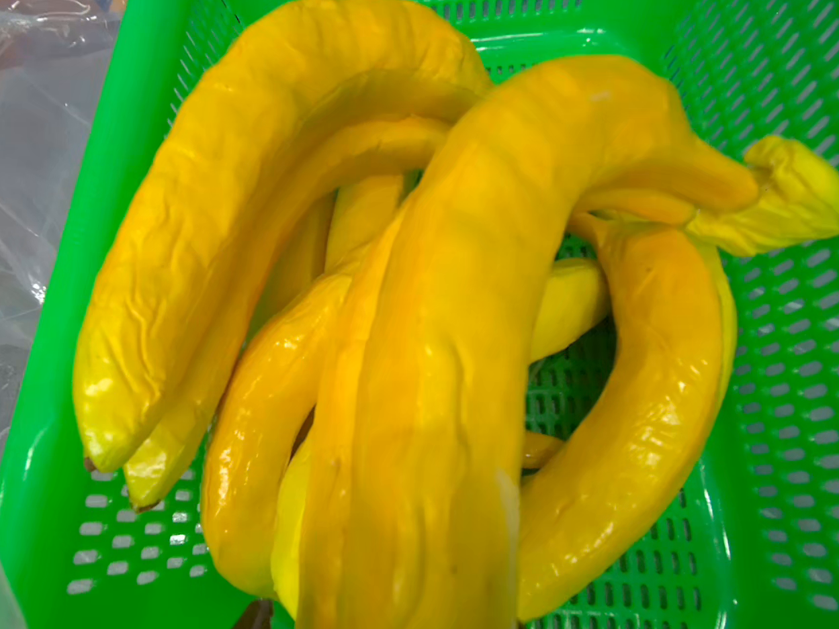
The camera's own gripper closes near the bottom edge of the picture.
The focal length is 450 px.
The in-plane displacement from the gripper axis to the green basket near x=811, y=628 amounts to 5.5 inches to the right and 1.9 inches down.
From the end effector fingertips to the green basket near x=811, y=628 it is 6.0 inches.
